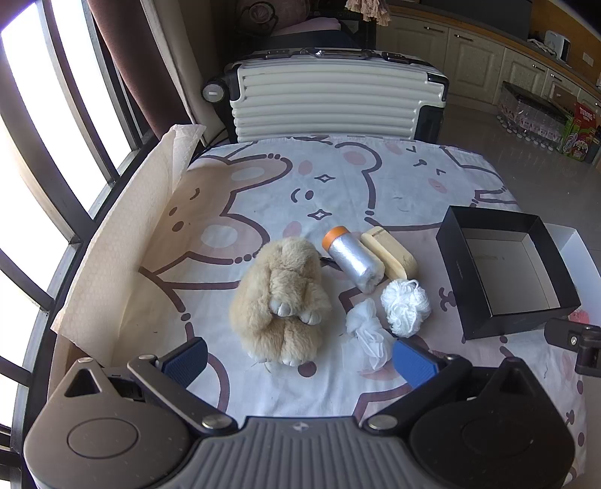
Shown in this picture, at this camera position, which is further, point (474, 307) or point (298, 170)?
point (298, 170)

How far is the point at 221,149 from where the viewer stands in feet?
1.955

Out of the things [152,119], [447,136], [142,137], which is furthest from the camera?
[447,136]

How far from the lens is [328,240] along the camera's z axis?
1.244 ft

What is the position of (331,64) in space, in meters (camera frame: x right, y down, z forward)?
(0.064, -0.428, 0.454)

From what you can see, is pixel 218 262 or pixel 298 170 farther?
pixel 298 170

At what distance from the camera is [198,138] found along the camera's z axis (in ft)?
1.632

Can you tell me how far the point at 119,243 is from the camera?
1.050 feet

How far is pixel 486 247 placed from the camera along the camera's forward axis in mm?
396

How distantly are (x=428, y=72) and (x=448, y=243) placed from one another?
1.330ft

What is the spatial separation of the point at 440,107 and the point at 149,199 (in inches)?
24.80

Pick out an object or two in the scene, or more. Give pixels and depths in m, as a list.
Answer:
- orange cap (335, 236): 0.376 m
- beige block (391, 252): 0.351 m
- empty black box (456, 260): 0.343 m
- white yarn ball (406, 307): 0.309 m
- tan plush rabbit (284, 297): 0.286 m
- paper sheet (124, 256): 0.340 m

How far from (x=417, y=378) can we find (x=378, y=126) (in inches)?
24.21

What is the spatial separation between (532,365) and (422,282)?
0.219m

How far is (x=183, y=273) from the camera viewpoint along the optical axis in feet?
1.353

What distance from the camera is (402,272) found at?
0.346m

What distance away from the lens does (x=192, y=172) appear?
0.566m

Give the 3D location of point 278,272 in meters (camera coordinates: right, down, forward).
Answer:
(-0.023, -0.002, 0.304)
